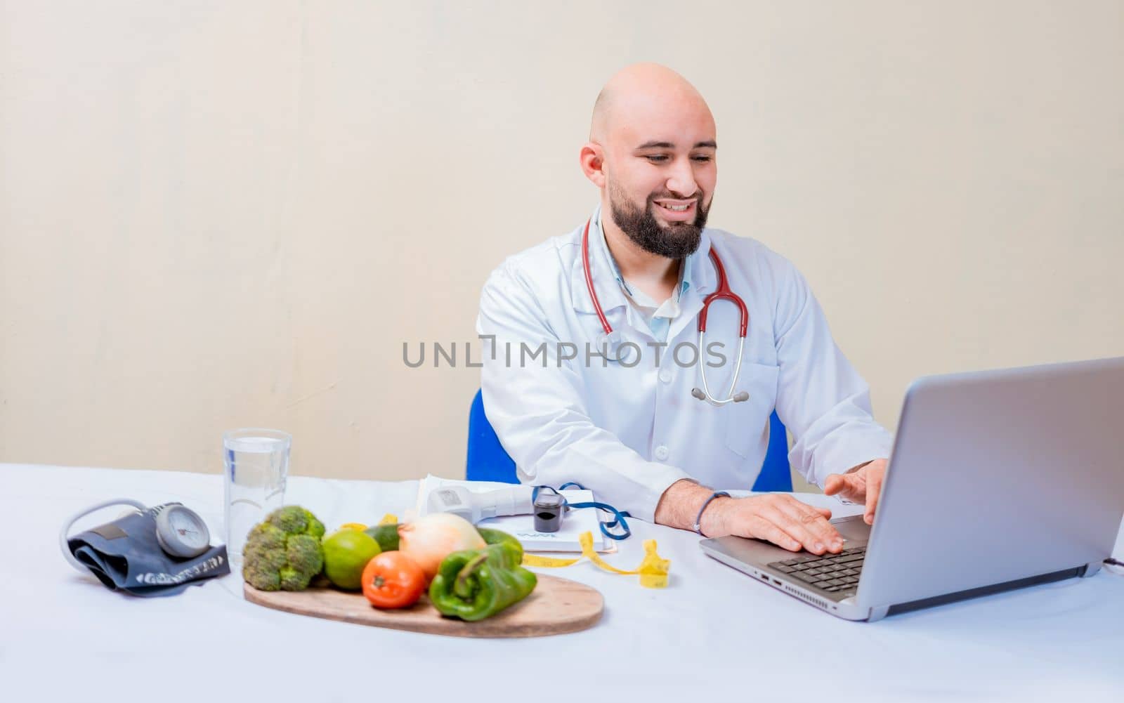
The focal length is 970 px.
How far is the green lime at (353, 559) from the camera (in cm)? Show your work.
Edges: (351, 527), (351, 591)
Actual size ~ 7.1 cm
Apparent size = 591 - 527 = 64 px
Depth = focal length * actual size / apparent size = 970 * 7.1 / 64 = 107.6 cm
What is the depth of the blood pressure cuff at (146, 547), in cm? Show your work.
Edges: (62, 545), (226, 546)
Actual size ~ 18.6 cm
Apparent size = sqrt((226 - 62)**2 + (546 - 545)**2) = 164 px
Depth = focal length * actual size / apparent size = 970 * 18.6 / 164 = 110.0 cm
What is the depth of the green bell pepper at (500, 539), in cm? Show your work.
Edges: (478, 531), (523, 547)
Actual size ~ 5.7 cm
Apparent size = sqrt((523 - 478)**2 + (547 - 531)**2) = 48 px
Depth = focal length * actual size / apparent size = 970 * 5.7 / 48 = 115.2 cm
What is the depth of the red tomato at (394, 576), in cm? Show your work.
Edges: (361, 581), (427, 581)
Actual size ~ 7.2 cm
Apparent size = 427 - 361 = 66 px
Depth = focal length * actual size / apparent size = 970 * 7.2 / 66 = 105.8 cm
